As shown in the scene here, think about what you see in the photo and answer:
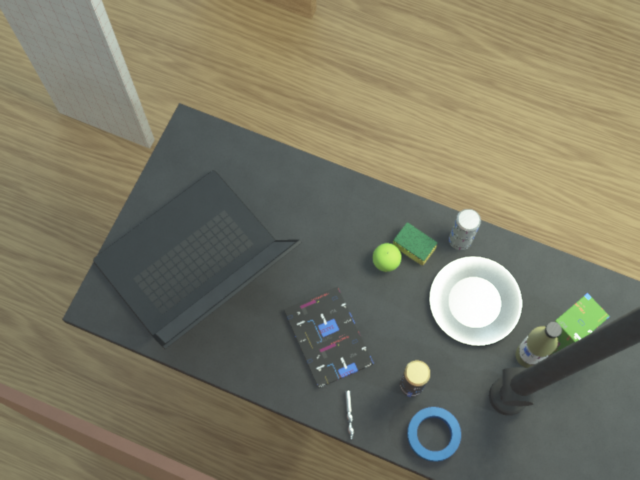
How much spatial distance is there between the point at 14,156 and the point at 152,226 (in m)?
1.129

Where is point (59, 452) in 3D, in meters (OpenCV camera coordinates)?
(-0.772, 0.630, 2.695)

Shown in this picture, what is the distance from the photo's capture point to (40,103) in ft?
10.156

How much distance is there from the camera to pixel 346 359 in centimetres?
201.3

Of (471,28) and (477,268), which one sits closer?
(477,268)

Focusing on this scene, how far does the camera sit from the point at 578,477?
6.354ft

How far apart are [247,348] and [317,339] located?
6.21 inches

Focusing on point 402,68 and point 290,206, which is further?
point 402,68

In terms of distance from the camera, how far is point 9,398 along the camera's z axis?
153.3 cm

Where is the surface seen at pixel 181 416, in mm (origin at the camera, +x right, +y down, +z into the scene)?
(-416, 530, 2732)

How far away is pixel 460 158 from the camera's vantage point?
9.925ft

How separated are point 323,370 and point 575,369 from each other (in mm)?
602

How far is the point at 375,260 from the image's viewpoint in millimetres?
2059

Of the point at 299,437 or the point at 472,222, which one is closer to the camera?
the point at 472,222

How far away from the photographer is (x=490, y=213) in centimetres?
295.8

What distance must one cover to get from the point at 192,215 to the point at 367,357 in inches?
20.72

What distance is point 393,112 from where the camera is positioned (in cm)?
308.4

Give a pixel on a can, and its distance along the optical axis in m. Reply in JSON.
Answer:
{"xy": [414, 378], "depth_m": 1.874}
